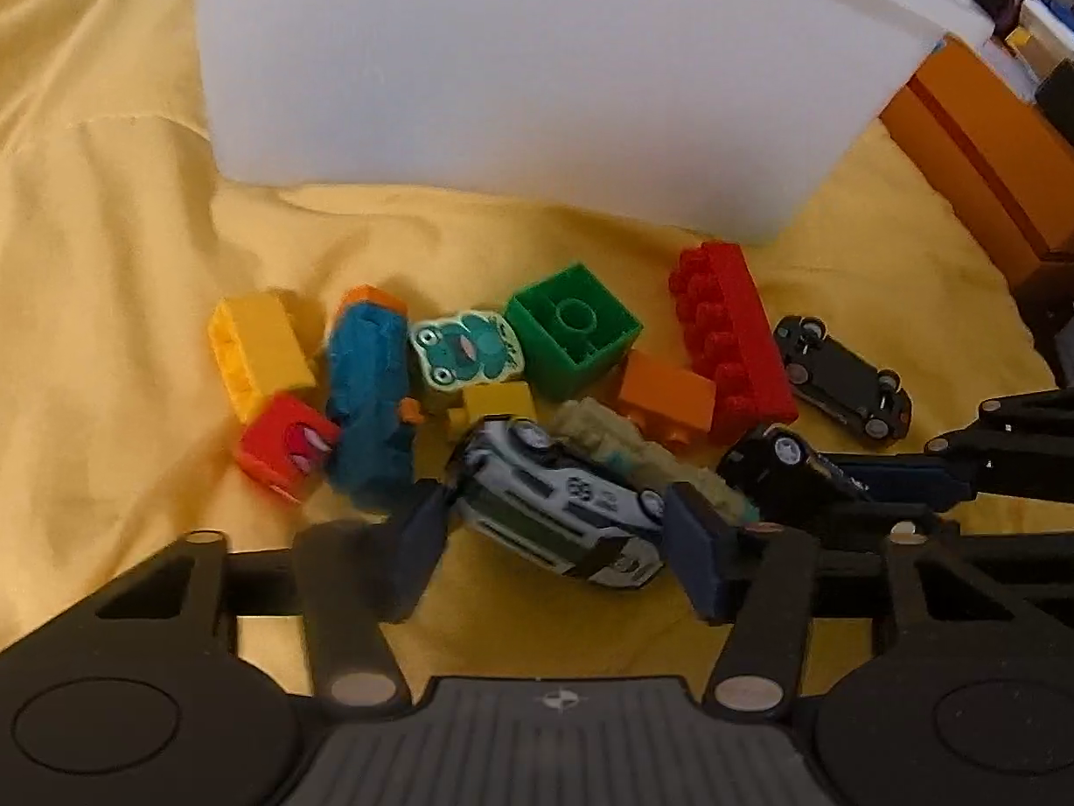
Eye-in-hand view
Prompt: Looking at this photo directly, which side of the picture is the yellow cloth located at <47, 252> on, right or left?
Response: left

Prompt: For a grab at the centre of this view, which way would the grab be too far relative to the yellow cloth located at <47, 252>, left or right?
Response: right

